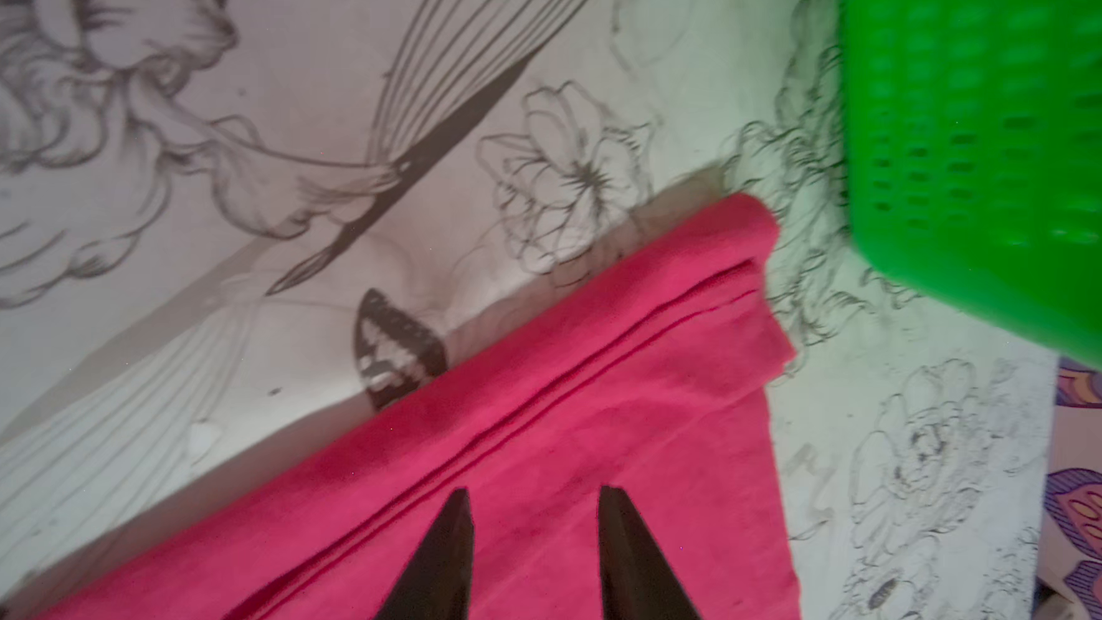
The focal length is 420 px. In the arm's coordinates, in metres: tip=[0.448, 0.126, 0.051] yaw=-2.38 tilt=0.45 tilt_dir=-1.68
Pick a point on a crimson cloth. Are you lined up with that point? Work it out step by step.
Crimson cloth: pixel (618, 395)
Where the gripper would land: (510, 450)
Gap right in the picture ≈ 0.036 m
Gap up in the picture ≈ 0.010 m
Picture right, in the arm's axes = (cos(yaw), sin(yaw)) = (cos(-2.38), sin(-2.38)) = (-0.724, -0.690)
Picture up, in the arm's axes = (-sin(yaw), cos(yaw)) = (0.690, -0.724)
Move = gap right × picture right + gap up × picture up = 0.036 × (-0.724, -0.690) + 0.010 × (0.690, -0.724) = (-0.019, -0.032) m
New position = tip + move = (0.448, 0.126) + (-0.019, -0.032) = (0.429, 0.094) m
Distance to move = √((-0.019)² + (-0.032)²) = 0.037 m
Lined up (within 0.02 m)? 0.037 ≥ 0.02, so no
